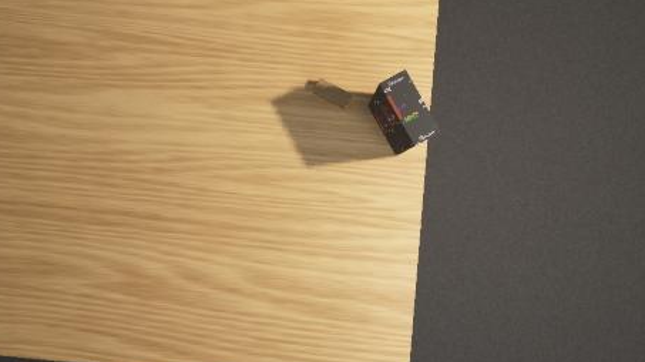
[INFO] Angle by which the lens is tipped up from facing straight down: 2 deg
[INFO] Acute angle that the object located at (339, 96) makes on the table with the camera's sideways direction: 28 deg
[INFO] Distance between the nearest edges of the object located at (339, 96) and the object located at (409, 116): 3 centimeters
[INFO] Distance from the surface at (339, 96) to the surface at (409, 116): 17 centimeters
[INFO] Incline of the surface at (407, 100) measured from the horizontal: 0 deg
